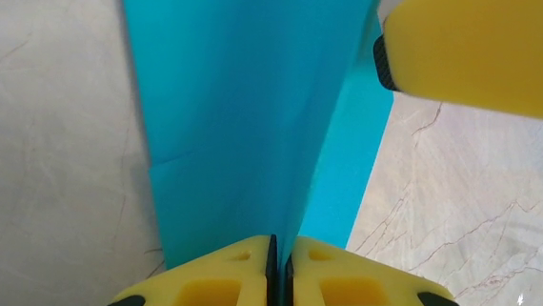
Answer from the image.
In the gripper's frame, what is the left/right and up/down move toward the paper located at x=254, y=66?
0.7 centimetres to the left, 3.8 centimetres up

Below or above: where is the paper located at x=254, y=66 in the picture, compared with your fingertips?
above

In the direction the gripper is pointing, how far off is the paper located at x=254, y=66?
around 3.3 centimetres

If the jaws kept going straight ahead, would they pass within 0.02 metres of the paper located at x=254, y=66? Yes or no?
no

